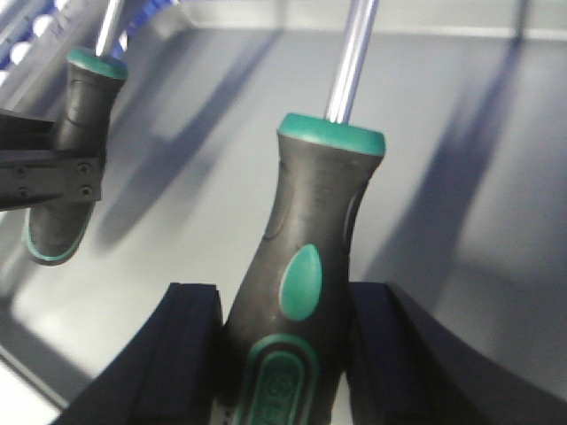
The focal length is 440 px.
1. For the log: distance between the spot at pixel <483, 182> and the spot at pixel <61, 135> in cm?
~19.0 cm
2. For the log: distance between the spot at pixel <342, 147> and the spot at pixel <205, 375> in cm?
~5.2 cm
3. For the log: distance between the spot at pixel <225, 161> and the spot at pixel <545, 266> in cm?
~17.0 cm
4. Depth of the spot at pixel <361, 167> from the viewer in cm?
~9.2 cm
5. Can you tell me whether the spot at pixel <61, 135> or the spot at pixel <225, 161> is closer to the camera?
the spot at pixel <61, 135>
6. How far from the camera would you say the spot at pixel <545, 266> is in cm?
~17.0 cm
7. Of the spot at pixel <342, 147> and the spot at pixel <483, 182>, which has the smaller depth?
the spot at pixel <342, 147>
